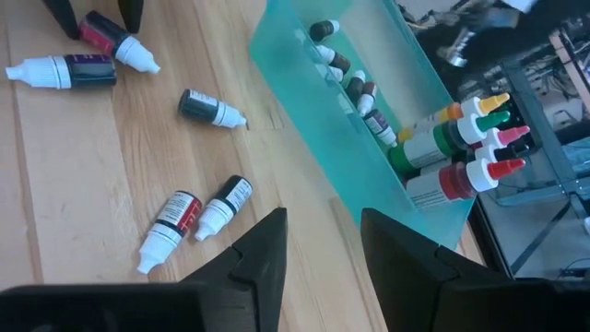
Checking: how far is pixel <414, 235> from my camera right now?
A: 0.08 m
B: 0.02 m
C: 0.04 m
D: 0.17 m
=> A
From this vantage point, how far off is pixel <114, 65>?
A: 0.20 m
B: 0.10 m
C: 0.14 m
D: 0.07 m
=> A
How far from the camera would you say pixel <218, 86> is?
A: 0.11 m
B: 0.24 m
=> B
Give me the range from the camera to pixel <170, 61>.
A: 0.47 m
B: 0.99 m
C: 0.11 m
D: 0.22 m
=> D
